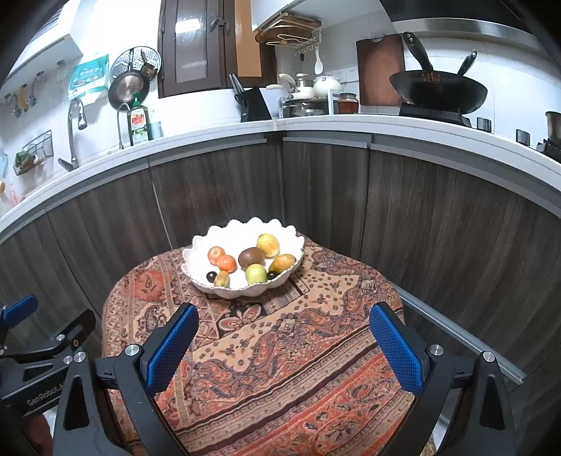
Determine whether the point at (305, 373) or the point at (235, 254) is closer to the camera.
The point at (305, 373).
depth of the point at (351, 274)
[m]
Approx. 0.471 m.
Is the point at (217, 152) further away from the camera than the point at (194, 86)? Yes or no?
No.
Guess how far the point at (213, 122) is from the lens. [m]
Approx. 1.033 m.
